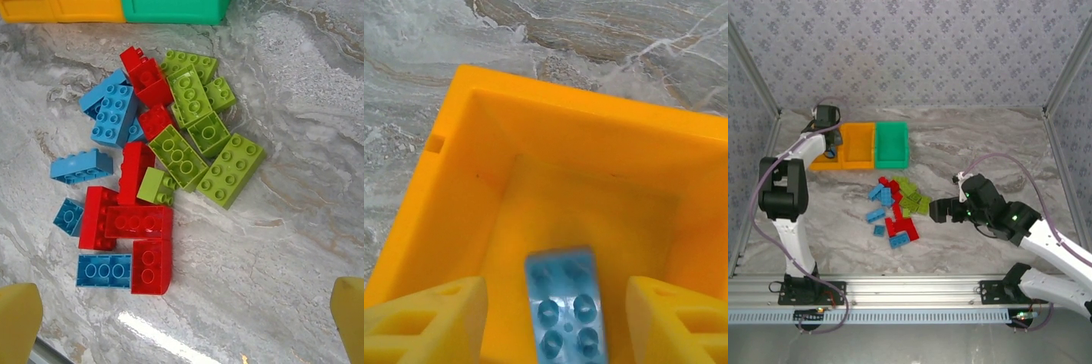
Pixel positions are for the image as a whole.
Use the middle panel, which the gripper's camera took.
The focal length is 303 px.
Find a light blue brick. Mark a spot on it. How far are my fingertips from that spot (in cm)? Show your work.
Where the fingertips would meet: pixel (556, 293), depth ≈ 9.3 cm
Light blue brick: pixel (564, 302), depth ≈ 14.0 cm
Forward = object depth − fingertip depth = 14.0 − 9.3 = 4.7 cm
Right of the fingertips ≈ 0.4 cm
Down from the fingertips ≈ 2.2 cm
Distance = √(forward² + right² + down²) = √(4.7² + 0.4² + 2.2²) = 5.2 cm
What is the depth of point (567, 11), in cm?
21.9
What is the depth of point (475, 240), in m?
0.15
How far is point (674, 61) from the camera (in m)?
0.20
